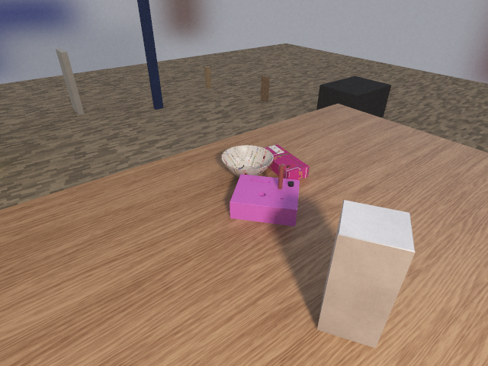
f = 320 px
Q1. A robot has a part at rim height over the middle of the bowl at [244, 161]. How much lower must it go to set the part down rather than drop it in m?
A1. 0.04

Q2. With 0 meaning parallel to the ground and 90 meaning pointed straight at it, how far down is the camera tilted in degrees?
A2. 33

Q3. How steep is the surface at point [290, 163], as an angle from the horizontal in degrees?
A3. 0

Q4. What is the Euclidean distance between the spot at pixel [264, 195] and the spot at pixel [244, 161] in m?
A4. 0.16

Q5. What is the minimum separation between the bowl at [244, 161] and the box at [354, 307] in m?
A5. 0.27

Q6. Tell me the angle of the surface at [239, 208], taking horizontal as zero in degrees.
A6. 90

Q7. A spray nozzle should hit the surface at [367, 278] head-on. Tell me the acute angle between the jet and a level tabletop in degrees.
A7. 0

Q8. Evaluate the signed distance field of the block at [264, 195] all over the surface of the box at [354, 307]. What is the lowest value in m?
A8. 0.14

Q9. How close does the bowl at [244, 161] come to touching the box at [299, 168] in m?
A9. 0.01

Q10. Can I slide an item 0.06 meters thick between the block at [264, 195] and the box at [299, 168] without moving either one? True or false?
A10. false

